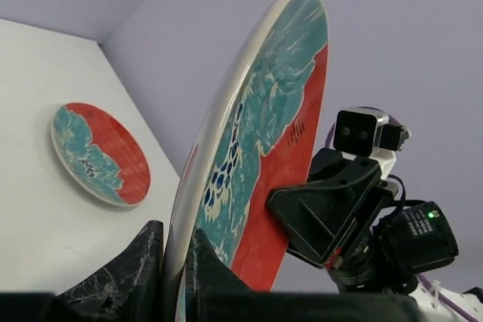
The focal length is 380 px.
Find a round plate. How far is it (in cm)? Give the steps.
Position in the image: (95, 147)
Opposite edges: (57, 111), (143, 197)
Span in the image = √((143 − 57)² + (197 − 111)²) = 122 px
Actual span ≈ 20.8 cm
Depth = focal length × actual span ÷ span in the image = 380 × 20.8 ÷ 122 = 64.8 cm
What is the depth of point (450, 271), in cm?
70.4
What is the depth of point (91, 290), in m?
0.08
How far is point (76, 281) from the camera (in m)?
0.51
